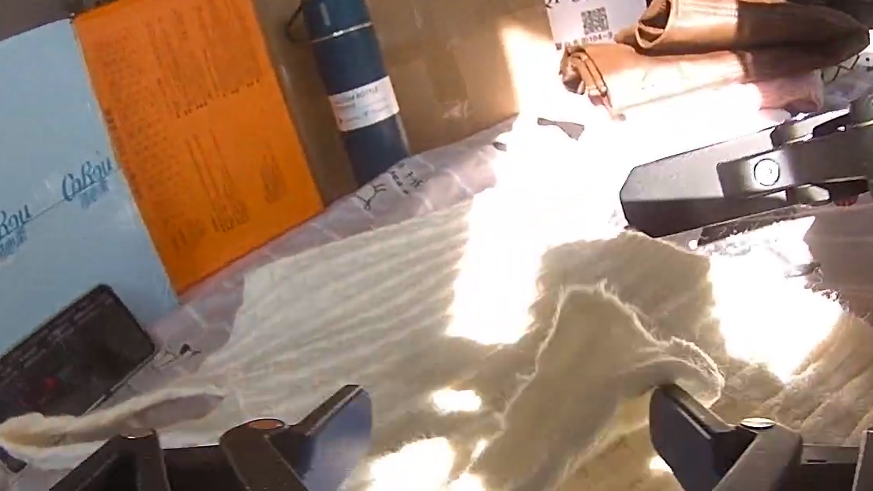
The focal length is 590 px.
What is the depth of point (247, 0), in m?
0.51
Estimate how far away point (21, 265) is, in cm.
31.8
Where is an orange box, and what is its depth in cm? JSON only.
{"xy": [178, 65], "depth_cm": 47.3}
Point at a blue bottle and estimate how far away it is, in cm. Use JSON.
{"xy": [336, 16], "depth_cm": 51.3}
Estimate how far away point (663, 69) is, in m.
0.44
